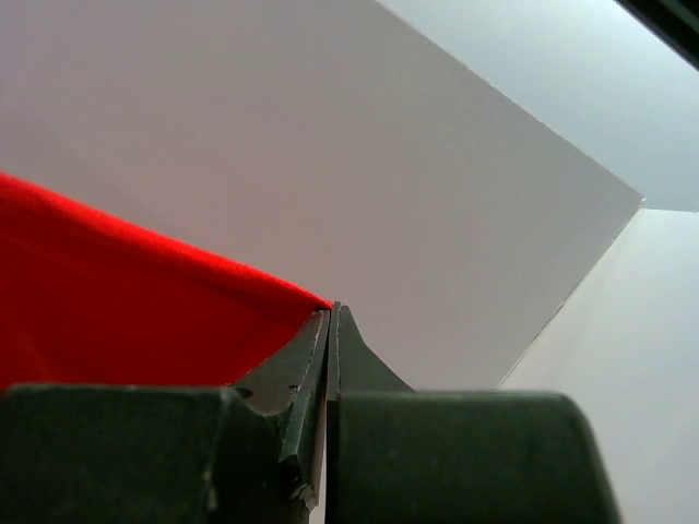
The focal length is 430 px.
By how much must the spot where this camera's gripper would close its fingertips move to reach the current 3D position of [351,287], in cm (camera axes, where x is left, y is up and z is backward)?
(-0.8, -1.2, -48.2)

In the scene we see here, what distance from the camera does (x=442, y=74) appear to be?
59.6 centimetres

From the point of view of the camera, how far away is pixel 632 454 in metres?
0.42

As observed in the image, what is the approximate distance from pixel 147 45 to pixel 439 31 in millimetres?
450

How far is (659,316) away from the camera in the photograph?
49.3 centimetres

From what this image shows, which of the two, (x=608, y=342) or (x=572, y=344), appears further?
(x=572, y=344)

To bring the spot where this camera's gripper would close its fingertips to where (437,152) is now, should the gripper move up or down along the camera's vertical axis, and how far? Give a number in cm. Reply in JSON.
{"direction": "up", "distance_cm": 18.2}

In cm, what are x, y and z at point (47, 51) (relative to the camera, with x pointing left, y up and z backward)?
(41.6, 29.8, -58.1)

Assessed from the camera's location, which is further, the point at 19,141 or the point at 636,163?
the point at 636,163

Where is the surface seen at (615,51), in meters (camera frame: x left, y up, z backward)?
(-0.449, 0.367, -0.715)

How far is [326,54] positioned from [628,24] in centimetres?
52.6

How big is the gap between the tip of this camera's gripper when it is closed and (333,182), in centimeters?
48.3

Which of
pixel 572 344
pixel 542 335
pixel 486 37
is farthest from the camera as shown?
pixel 486 37

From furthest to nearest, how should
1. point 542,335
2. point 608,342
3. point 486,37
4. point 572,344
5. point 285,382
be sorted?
point 486,37 → point 542,335 → point 572,344 → point 608,342 → point 285,382

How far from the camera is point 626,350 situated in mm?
500

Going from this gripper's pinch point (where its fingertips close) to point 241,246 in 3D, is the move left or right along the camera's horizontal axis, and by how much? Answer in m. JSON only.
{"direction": "left", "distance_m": 0.151}

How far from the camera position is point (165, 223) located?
61.9 centimetres

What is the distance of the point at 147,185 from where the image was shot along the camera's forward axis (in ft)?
2.00

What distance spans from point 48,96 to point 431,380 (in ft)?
2.24

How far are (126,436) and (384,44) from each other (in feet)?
2.12

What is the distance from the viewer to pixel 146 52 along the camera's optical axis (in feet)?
1.92

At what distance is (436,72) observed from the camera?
1.952 ft

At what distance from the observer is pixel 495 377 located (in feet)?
2.13

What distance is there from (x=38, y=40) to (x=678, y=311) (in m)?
0.88

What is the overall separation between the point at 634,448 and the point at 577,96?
570 millimetres

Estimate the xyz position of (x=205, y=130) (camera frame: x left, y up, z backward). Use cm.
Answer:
(20.3, 19.5, -60.1)
